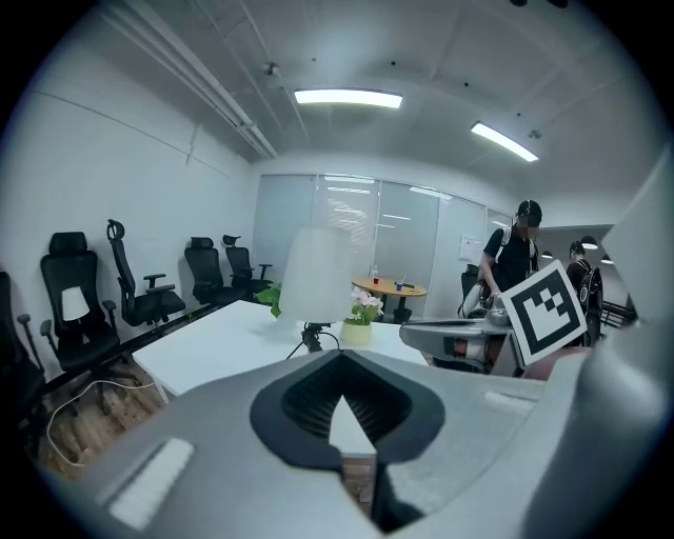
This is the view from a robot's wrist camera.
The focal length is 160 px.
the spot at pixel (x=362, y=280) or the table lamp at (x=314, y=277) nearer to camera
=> the table lamp at (x=314, y=277)
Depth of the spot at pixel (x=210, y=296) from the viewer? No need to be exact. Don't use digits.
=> one hundred fifty-one centimetres
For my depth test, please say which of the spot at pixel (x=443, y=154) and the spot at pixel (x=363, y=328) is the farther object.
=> the spot at pixel (x=443, y=154)
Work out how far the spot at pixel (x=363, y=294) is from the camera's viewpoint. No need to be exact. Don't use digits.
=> fifty-eight centimetres
